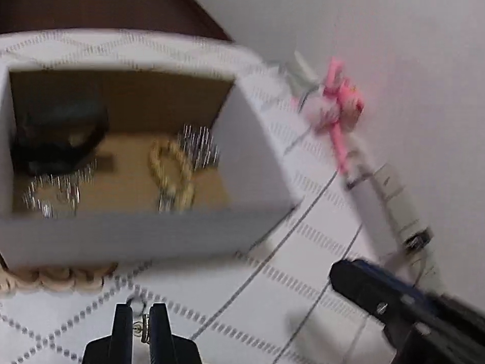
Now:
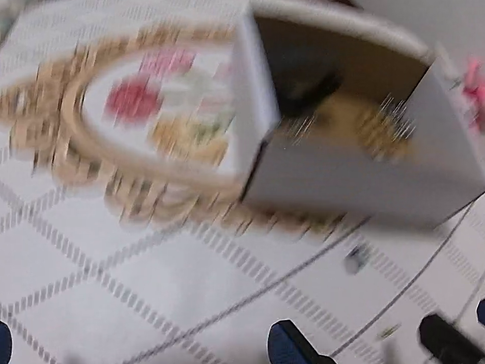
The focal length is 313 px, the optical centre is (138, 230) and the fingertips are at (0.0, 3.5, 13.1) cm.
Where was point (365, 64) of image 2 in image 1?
[156, 96]
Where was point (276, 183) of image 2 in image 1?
[21, 252]
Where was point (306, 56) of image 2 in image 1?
[72, 106]
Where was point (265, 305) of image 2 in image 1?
[43, 359]
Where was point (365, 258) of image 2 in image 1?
[141, 305]
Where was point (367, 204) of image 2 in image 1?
[140, 253]
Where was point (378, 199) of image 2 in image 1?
[152, 246]
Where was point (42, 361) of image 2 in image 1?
out of view
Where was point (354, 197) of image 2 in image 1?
[123, 249]
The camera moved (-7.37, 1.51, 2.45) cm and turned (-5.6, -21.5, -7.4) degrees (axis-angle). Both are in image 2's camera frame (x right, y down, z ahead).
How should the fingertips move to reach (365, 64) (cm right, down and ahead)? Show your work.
Same point in image 1: (156, 96)
Lens distortion: too large to triangulate
Depth ~ 17.2 cm
Right of the camera ~ 18.1 cm
Down from the camera ~ -13.2 cm
Offset = (right, down, depth) - fingertips = (18.1, -13.2, 17.2) - (0.0, 3.5, 13.1) = (18.1, -16.7, 4.1) cm
If I closed now, would that point be between the fingertips? no
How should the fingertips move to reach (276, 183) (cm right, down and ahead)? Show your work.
Same point in image 1: (21, 252)
Lens distortion: too large to triangulate
Depth ~ 15.5 cm
Right of the camera ~ 7.4 cm
Down from the camera ~ -2.5 cm
Offset = (right, down, depth) - fingertips = (7.4, -2.5, 15.5) - (0.0, 3.5, 13.1) = (7.4, -6.0, 2.4) cm
If I closed now, would that point be between the fingertips? no
